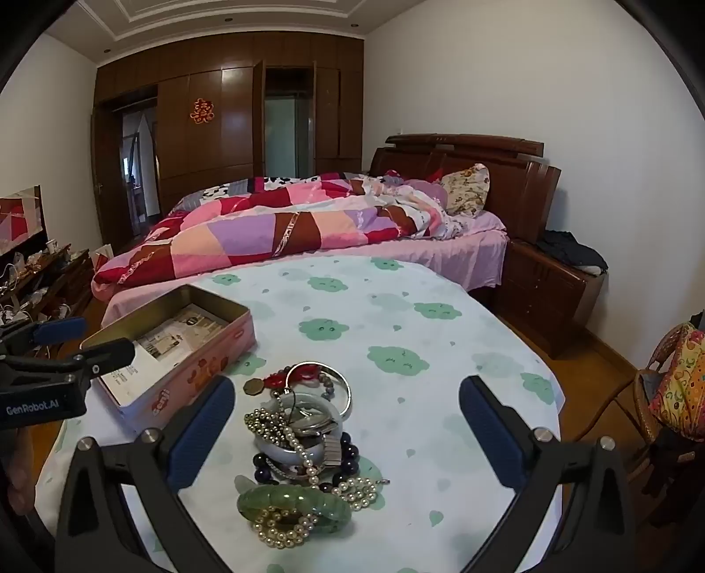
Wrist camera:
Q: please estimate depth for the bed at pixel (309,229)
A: 100cm.
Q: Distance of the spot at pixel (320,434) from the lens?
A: 18cm.
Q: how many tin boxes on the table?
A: There is one tin box on the table.
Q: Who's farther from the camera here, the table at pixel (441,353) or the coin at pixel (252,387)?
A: The table.
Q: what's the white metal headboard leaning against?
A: Headboard is dark brown wood, against the wall
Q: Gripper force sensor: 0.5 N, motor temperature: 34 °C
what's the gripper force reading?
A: The gripper force reads 0.5 N.
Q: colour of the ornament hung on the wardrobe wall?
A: Red
